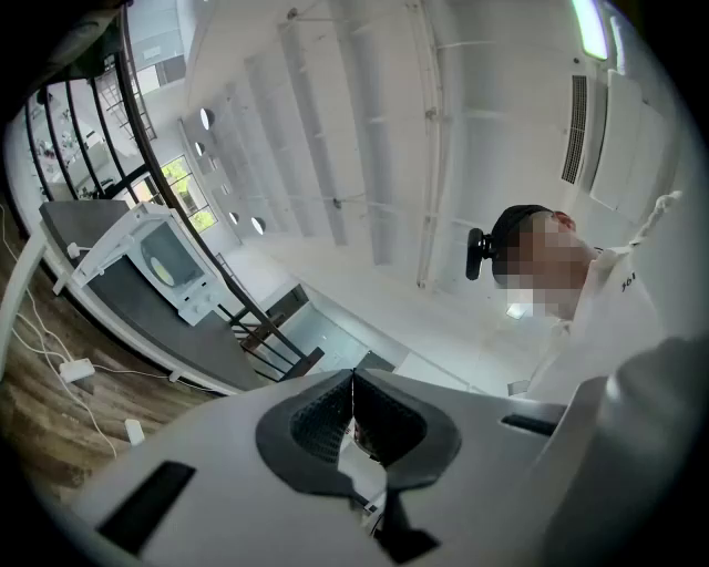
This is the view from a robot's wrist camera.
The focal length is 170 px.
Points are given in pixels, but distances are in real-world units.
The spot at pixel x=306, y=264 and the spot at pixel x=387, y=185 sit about 2.97 m from each other.
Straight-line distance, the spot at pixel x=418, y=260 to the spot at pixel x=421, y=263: 0.07 m.
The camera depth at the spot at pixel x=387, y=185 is 2.72 m.
